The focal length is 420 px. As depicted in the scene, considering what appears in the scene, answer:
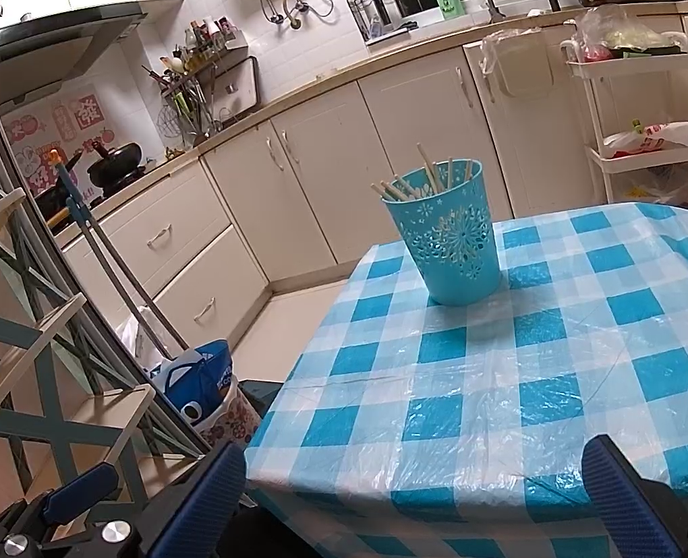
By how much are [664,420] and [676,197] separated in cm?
105.3

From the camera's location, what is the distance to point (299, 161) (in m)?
1.58

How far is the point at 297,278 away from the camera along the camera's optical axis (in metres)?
1.88

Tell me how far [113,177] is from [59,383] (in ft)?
4.06

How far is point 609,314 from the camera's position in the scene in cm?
37.7

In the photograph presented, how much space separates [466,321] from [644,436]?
269 mm

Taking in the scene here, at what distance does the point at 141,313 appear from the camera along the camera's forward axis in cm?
107.8

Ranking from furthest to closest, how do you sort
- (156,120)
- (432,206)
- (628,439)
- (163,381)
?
(156,120) → (163,381) → (432,206) → (628,439)

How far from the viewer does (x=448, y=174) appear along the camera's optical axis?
526 mm

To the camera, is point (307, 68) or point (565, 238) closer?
point (565, 238)

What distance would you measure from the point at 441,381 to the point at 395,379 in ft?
0.18

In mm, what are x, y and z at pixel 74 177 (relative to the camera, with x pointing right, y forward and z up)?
(-1230, 1548, 485)

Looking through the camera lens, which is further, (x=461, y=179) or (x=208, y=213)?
(x=208, y=213)

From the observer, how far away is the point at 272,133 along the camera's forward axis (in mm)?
1524

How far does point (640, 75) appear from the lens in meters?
0.89

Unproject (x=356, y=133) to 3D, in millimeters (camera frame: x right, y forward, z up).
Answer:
(31, 1451, 529)

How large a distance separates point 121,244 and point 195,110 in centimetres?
104.1

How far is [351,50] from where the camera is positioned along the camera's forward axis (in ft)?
5.68

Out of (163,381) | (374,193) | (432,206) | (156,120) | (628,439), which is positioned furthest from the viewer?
(156,120)

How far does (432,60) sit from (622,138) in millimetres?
639

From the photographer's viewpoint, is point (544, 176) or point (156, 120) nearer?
point (544, 176)

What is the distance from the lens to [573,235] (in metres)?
0.54

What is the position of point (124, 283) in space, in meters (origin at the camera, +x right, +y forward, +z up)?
(-0.712, 1.207, 0.006)
